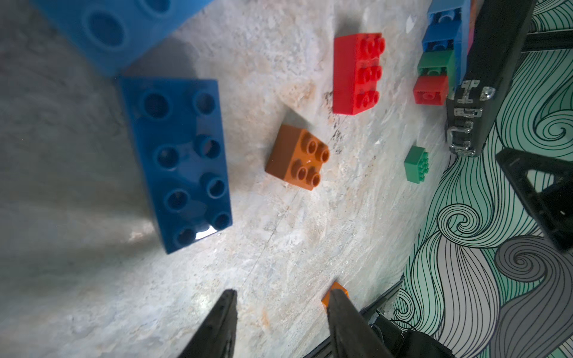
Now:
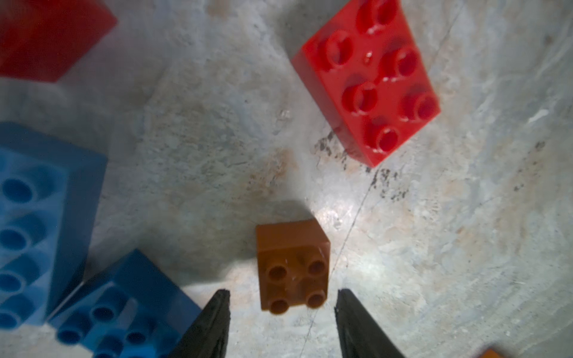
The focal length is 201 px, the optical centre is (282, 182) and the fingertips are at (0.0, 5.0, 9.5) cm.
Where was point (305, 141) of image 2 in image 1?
[322, 87]
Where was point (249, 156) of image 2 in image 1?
[300, 72]
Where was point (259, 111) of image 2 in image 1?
[314, 50]
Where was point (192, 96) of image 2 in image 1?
[294, 7]
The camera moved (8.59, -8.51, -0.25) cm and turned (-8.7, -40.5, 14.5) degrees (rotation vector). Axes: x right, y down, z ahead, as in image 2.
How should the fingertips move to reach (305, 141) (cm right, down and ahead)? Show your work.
In image 1: (322, 87)
Lens distortion: small
With the camera's turn undone = (322, 87) rotated by (8.7, 40.5, -14.5) degrees = (496, -58)
Parallax in y = -58 - 141 = -199 px
Pixels from centre = -58 - 182 = -240 px
Depth = (focal length · move down - pixels from centre · move ahead) / parallax = (201 · (-8.51) - (-240) · (-0.25)) / (-199) = (-1710.51 - 60) / (-199) = -1770.51 / (-199) = 8.9 cm
Right of the camera = (x - centre x) · depth / focal length = (305 - 282) · 8.9 / 201 = 1.0 cm
Down from the camera = (y - centre y) · depth / focal length = (141 - 182) · 8.9 / 201 = -1.8 cm
Offset = (right, down, depth) - fingertips = (1.0, -1.8, 8.9) - (0.0, 5.0, 9.5) = (1.0, -6.8, -0.6) cm
Would closing now pinch that exact spot? no
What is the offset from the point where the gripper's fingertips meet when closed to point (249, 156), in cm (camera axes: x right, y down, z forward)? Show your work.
In image 1: (300, 72)
Lens distortion: small
With the camera's turn undone = (300, 72) rotated by (8.7, 40.5, -14.5) degrees = (444, -49)
Parallax in y = -49 - 156 = -205 px
Pixels from centre = -49 - 182 = -231 px
Depth = (focal length · move down - pixels from centre · move ahead) / parallax = (201 · (-8.51) - (-231) · (-0.25)) / (-205) = (-1710.51 - 57.75) / (-205) = -1768.26 / (-205) = 8.6 cm
Right of the camera = (x - centre x) · depth / focal length = (249 - 282) · 8.6 / 201 = -1.4 cm
Down from the camera = (y - centre y) · depth / focal length = (156 - 182) · 8.6 / 201 = -1.1 cm
Offset = (right, down, depth) - fingertips = (-1.4, -1.1, 8.6) - (0.0, 5.0, 9.5) = (-1.4, -6.1, -0.9) cm
Would closing now pinch that exact spot? no
